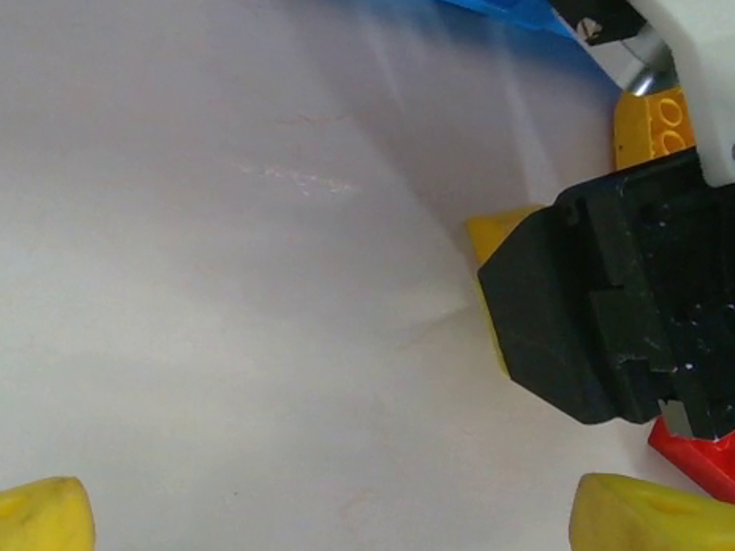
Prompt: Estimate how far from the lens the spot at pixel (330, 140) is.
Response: 23.5 cm

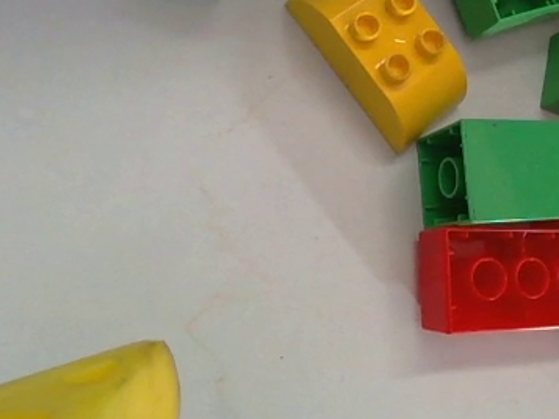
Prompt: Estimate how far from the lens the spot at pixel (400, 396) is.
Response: 19.8 cm

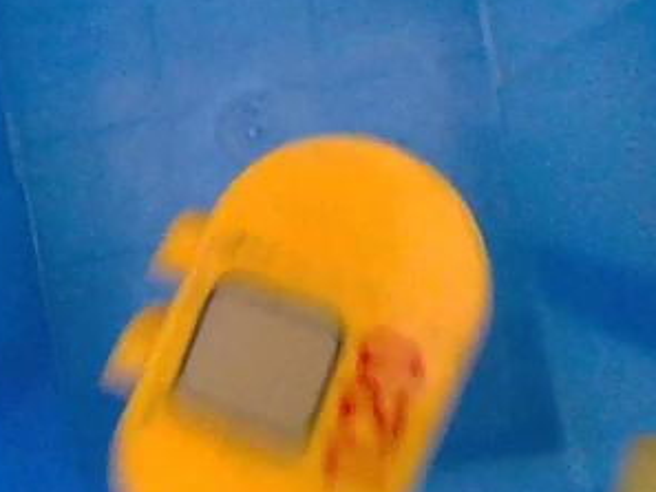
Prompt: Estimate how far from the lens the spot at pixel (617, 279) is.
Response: 16.0 cm

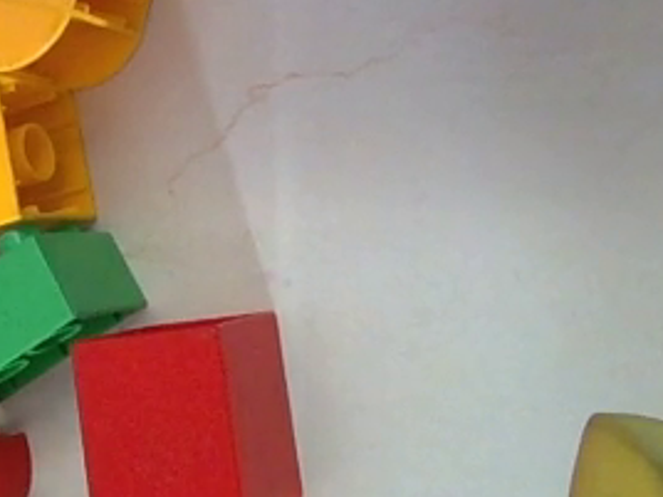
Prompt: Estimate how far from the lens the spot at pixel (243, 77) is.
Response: 21.0 cm

